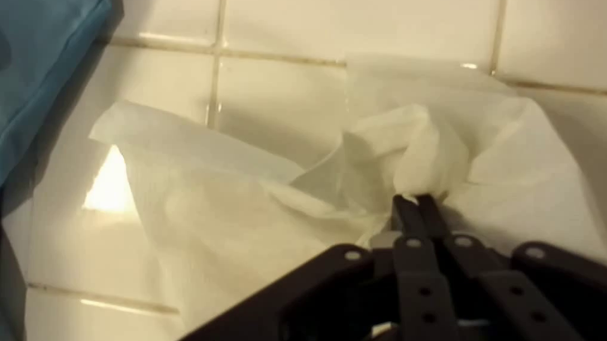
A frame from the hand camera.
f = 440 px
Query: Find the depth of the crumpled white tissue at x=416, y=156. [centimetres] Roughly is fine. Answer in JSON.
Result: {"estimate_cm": 15}
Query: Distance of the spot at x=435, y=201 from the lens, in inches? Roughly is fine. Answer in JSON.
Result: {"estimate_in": 6}
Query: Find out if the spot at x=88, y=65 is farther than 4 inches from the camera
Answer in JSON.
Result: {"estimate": true}
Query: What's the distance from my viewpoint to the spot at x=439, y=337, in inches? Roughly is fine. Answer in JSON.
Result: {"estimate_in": 3}
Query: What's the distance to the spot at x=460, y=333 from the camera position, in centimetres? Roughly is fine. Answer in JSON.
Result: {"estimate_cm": 8}
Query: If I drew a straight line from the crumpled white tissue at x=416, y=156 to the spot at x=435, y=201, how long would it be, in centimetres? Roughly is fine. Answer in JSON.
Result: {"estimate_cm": 2}
